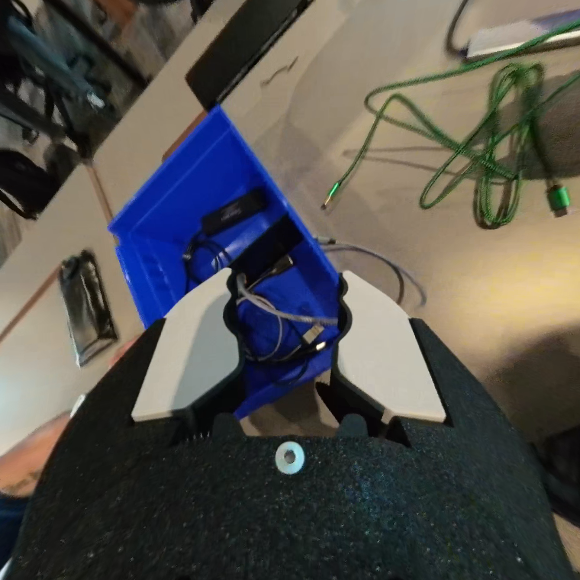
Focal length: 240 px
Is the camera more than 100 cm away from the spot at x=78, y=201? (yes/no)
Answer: No.
